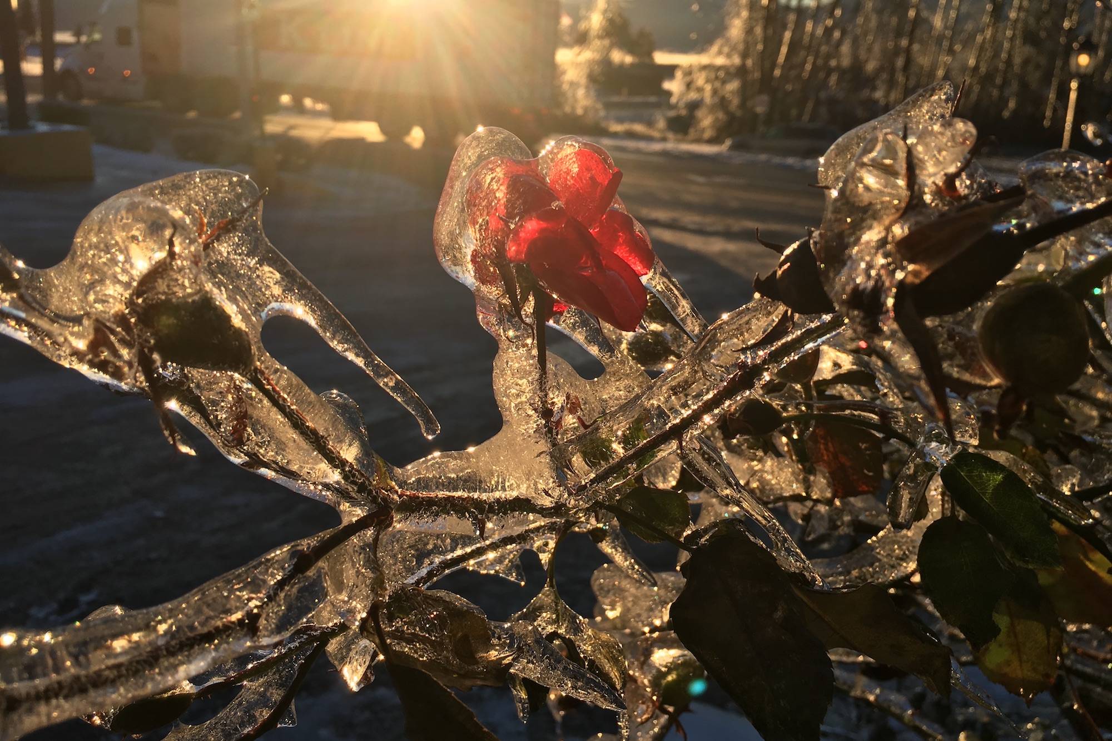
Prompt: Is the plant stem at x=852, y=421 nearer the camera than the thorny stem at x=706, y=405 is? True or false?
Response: false

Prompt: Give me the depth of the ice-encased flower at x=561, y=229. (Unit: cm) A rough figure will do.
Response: 36 centimetres

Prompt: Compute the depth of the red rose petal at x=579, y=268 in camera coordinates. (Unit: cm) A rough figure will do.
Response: 36 centimetres

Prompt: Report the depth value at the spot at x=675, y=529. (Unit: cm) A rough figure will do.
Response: 42 centimetres

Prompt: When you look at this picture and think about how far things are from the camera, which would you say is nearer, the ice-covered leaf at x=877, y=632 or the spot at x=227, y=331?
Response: the spot at x=227, y=331

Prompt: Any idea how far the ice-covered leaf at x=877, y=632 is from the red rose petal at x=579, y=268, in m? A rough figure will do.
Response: 0.15 metres

